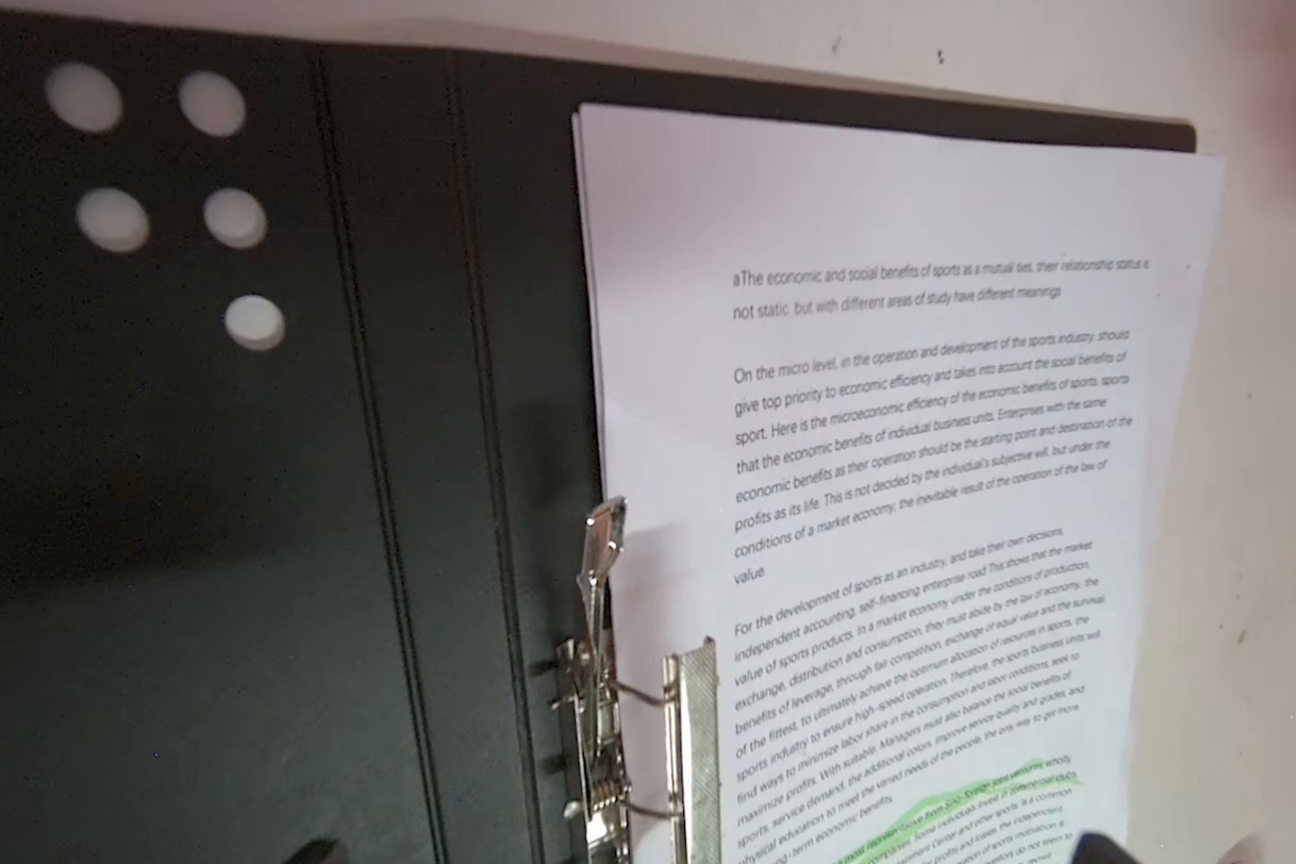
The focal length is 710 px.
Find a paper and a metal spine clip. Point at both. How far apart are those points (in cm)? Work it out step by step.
Paper: pixel (898, 317), depth ≈ 18.3 cm
Metal spine clip: pixel (600, 804), depth ≈ 16.6 cm
Difference across the image ≈ 13.3 cm
Depth difference = 18.3 - 16.6 = 1.7 cm
Straight-line distance = sqrt(difference across the image^2 + depth difference^2) = sqrt(13.3^2 + 1.7^2) = 13.4 cm
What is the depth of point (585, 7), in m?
0.129
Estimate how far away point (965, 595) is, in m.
0.223
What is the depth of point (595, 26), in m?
0.131
